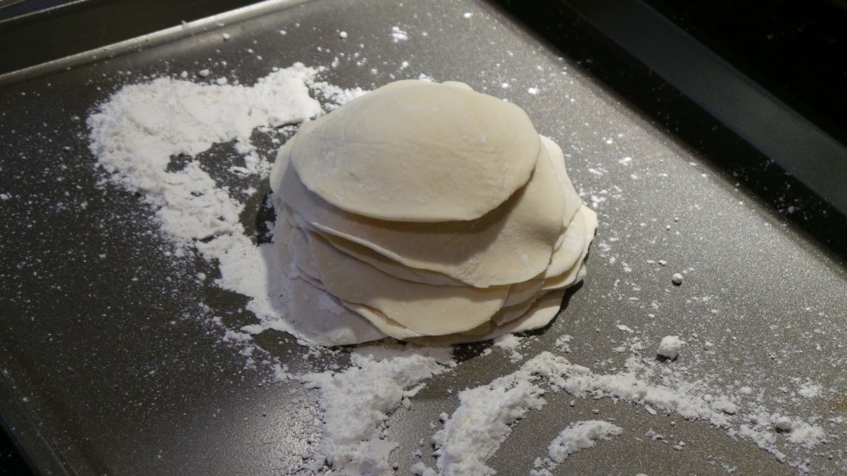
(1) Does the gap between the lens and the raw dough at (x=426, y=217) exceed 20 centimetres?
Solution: Yes.
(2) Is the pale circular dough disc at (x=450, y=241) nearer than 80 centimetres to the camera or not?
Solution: Yes.
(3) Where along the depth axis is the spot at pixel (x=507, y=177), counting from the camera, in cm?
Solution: Approximately 36.9 centimetres.
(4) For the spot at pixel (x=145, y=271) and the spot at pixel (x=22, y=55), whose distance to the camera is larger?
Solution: The spot at pixel (x=22, y=55).
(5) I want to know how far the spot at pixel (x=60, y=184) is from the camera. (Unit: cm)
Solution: Approximately 41.6 centimetres.
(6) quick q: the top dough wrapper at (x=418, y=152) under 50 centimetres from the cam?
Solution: Yes.
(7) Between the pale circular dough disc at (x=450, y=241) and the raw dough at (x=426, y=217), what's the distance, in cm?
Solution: Approximately 1.5 centimetres.
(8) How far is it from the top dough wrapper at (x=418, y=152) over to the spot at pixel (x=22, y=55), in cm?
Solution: Approximately 20.3 centimetres.
